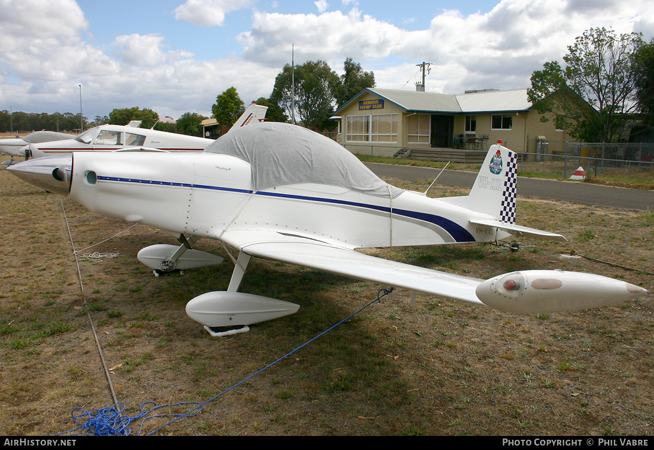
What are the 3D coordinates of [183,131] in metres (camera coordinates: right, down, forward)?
(-24.89, -16.18, 73.50)

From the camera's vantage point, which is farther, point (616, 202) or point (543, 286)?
point (616, 202)

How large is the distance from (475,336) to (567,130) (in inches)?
1168

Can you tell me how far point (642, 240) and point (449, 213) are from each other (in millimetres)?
4499

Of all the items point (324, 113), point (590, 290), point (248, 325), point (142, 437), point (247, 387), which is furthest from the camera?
point (324, 113)

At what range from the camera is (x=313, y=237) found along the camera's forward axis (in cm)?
521

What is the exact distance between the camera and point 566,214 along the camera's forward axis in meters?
10.5

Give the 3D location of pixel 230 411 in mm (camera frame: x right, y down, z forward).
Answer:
(-716, 1388, 3152)

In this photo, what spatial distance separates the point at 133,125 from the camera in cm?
2098

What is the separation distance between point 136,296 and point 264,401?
2956 millimetres

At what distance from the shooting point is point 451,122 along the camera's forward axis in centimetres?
3291

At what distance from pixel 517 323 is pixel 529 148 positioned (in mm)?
27032

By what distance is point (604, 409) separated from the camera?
321 cm

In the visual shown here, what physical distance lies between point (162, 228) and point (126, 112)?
8483cm

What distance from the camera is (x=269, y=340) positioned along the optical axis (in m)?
4.32

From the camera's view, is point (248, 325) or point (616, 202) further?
point (616, 202)

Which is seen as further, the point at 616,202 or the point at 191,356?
the point at 616,202

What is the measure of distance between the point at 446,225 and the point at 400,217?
0.79m

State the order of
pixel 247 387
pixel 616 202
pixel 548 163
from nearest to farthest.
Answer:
pixel 247 387, pixel 616 202, pixel 548 163

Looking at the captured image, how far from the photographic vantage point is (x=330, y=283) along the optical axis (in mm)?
6074

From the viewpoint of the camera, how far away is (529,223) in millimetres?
9414

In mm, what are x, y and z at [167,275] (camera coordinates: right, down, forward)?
(-2343, 742, 6227)

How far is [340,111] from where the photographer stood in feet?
120
